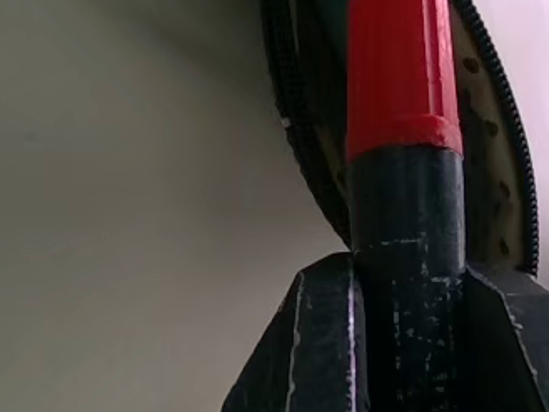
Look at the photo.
How far into the scene is the spot at column 356, row 366, counting from the camera?
1) 3 inches
2) 4 inches
3) 2 inches
4) 1 inch
1
How far back from the lens is the spot at column 436, row 322? Round it.
3 inches
How far does the camera sit from the spot at column 287, row 122?
1) 3 inches
2) 2 inches
3) 8 inches
4) 5 inches
4
